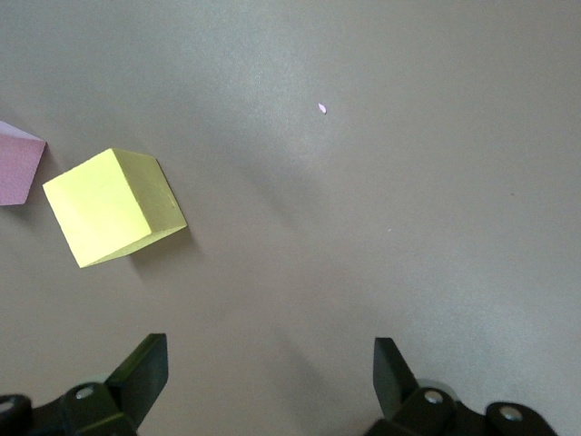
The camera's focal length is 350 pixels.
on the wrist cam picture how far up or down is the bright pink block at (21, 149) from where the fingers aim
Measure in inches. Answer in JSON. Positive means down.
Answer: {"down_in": -4.3}
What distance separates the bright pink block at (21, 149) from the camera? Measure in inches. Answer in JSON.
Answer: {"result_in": 11.0}
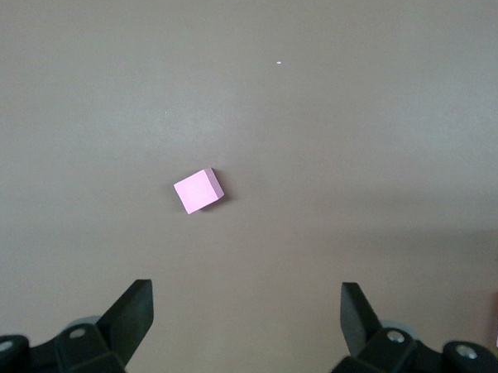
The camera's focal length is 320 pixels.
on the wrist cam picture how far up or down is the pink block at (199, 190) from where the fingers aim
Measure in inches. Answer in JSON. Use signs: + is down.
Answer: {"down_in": -0.2}
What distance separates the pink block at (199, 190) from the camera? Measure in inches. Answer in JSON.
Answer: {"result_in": 22.3}
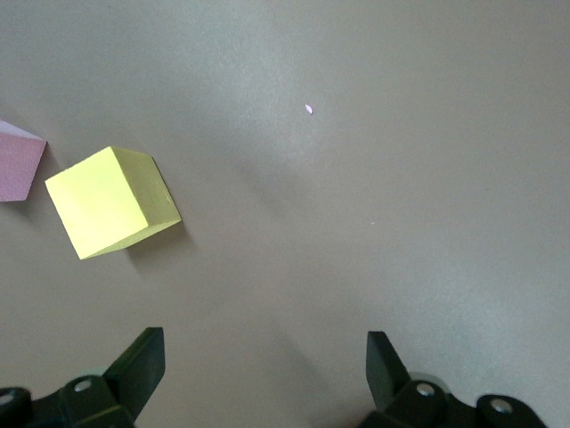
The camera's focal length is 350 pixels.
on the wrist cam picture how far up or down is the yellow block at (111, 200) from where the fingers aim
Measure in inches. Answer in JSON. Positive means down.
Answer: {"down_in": -2.7}
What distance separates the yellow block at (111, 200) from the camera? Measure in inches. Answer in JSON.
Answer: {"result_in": 9.6}
